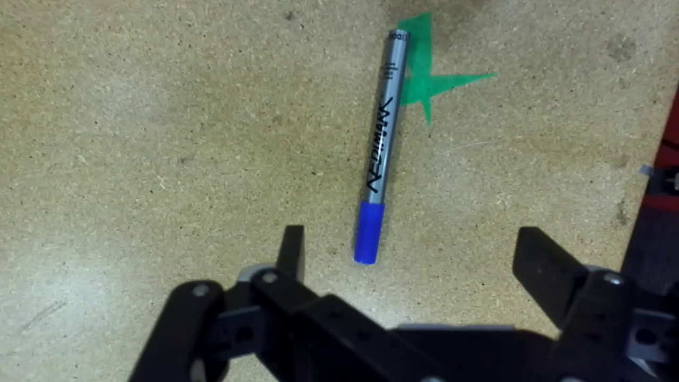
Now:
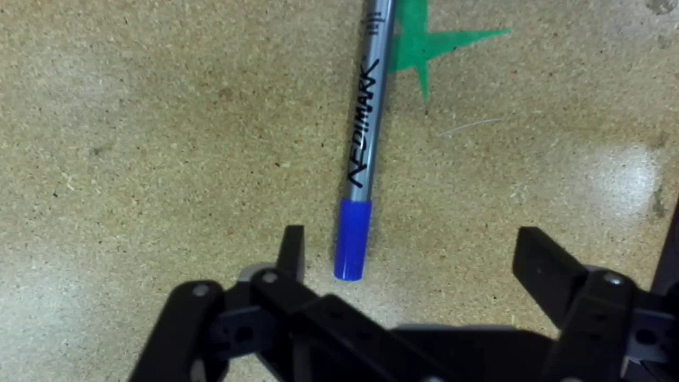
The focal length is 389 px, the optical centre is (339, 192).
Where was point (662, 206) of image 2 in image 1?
[625, 215]
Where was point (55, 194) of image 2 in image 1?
[151, 191]
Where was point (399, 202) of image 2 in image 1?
[407, 205]
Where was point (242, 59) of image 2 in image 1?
[290, 95]
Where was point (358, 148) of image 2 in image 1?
[375, 162]
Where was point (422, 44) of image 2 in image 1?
[427, 84]
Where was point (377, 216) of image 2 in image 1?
[389, 215]
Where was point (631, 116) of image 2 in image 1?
[597, 142]
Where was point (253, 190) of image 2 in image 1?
[295, 192]
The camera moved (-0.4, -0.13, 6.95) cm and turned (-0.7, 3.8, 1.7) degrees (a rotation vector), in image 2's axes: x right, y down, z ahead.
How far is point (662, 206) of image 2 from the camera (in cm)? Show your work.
Match in image 1: (625, 215)
Lens distortion: small
With the camera's turn undone = (625, 215) rotated by (0.7, -3.8, -1.7) degrees = (587, 202)
Shift in x = 587 - 662 = -75 px
Pixels from centre = 587 - 339 = 248 px
Depth = (focal length × move right - pixels from centre × move ahead) / shift = (389 × (-0.4) - 248 × 6.95) / (-75) = (-155.6 - 1723.6) / (-75) = -1879.2 / (-75) = 25.1 cm
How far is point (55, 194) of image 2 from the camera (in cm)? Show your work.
Match in image 1: (151, 191)
Lens distortion: small
With the camera's turn undone = (151, 191) rotated by (0.7, -3.8, -1.7) degrees = (118, 192)
Shift in x = 118 - 55 = 63 px
Pixels from centre = 118 - 339 = -221 px
Depth = (focal length × move right - pixels from centre × move ahead) / shift = (389 × (-0.4) - (-221) × 6.95) / 63 = (-155.6 - (-1535.95)) / 63 = 1380.35 / 63 = 21.9 cm
